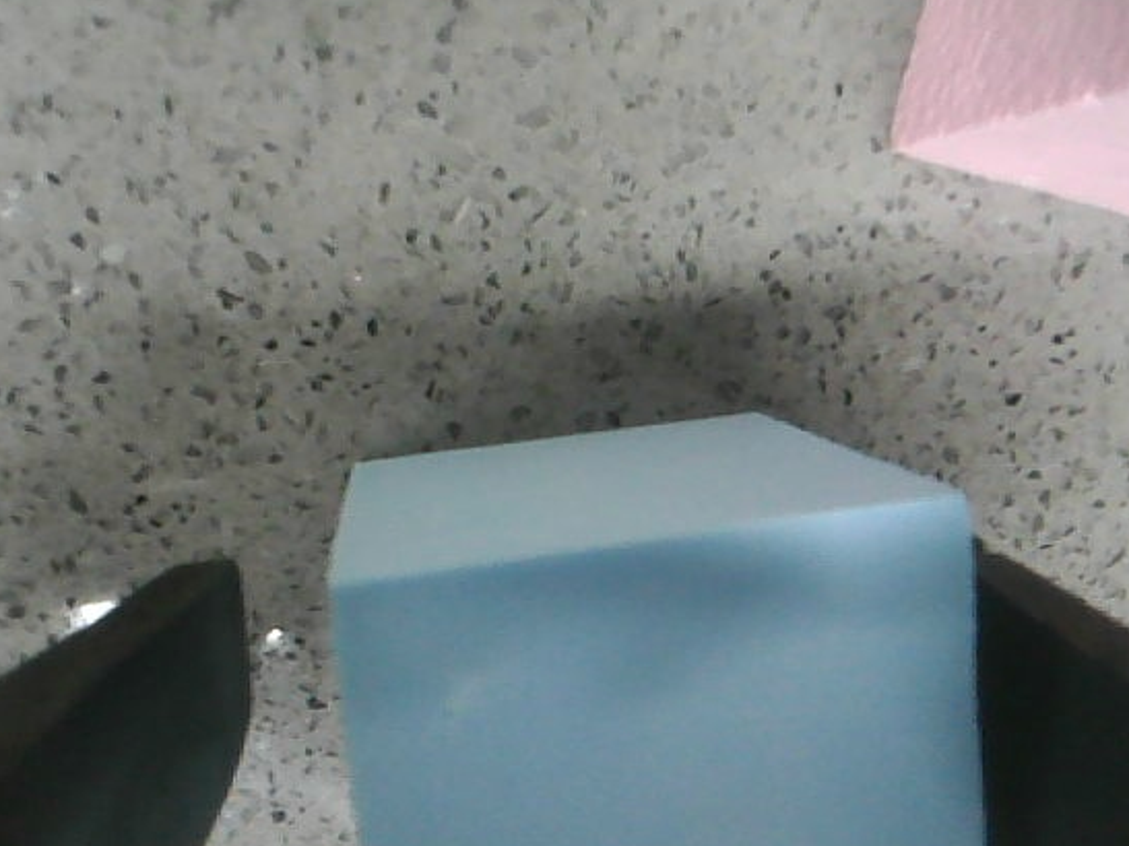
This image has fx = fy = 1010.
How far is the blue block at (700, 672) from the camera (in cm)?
9.6
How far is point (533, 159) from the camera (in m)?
0.147
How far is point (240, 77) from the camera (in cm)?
13.9
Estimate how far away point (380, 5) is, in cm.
14.1
